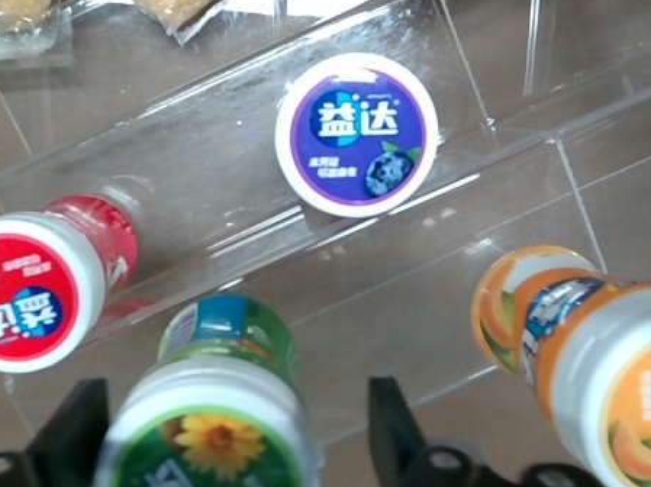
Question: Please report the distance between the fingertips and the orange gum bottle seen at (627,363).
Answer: It measures 9.7 cm.

